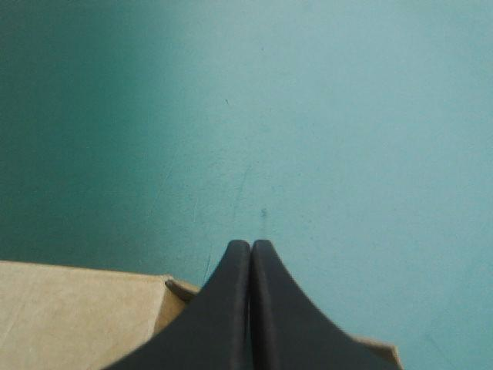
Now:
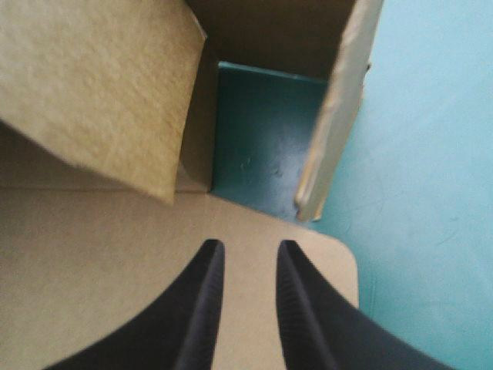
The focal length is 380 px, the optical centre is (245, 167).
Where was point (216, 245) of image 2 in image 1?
on the gripper
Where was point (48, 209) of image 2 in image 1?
out of view
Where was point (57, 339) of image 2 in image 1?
out of view
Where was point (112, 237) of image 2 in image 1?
out of view
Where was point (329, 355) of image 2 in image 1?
on the gripper
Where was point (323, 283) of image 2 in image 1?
on the gripper
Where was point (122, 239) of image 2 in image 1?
out of view
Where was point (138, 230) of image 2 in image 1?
out of view
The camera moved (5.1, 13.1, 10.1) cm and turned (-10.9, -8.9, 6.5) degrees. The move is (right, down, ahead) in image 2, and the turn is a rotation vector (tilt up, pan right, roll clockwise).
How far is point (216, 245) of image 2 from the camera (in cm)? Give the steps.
In image 1: it moves with the camera, so can't triangulate
Depth by eye ≈ 11.2 cm
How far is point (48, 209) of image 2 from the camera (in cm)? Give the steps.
In image 1: out of view, so can't triangulate
Depth by eye ≈ 28.2 cm
